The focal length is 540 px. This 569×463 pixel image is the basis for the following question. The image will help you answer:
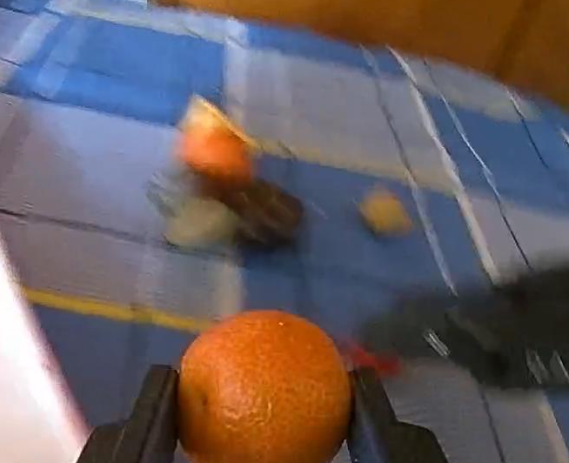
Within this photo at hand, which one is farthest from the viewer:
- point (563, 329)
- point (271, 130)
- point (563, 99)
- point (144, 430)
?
point (563, 99)

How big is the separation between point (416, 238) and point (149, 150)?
17.7 centimetres

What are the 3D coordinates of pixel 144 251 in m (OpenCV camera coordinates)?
(-0.069, 0.010, 0.259)

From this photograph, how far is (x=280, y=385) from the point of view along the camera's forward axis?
0.324 ft

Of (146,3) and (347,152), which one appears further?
(146,3)

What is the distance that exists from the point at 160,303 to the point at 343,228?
0.418ft

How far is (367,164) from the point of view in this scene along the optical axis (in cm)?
38.0

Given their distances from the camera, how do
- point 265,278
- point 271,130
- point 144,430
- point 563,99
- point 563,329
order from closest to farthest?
point 144,430 < point 563,329 < point 265,278 < point 271,130 < point 563,99

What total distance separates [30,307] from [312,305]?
0.451ft

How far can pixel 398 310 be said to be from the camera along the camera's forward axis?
22.2 cm

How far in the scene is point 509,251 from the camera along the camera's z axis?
357mm

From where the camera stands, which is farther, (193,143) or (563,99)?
(563,99)

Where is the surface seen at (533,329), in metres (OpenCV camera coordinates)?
(0.081, 0.031, 0.158)

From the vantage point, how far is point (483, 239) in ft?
1.17

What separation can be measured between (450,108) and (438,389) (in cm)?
32.3

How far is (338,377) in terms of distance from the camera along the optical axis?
106 mm

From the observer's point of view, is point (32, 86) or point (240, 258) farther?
point (32, 86)

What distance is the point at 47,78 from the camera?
0.34m

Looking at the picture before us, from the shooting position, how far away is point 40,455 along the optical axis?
16.8 cm

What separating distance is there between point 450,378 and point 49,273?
20.3 cm

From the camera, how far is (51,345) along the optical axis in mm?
205

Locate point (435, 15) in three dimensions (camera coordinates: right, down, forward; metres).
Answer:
(0.170, -0.241, 0.546)

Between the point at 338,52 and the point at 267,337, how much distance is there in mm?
451
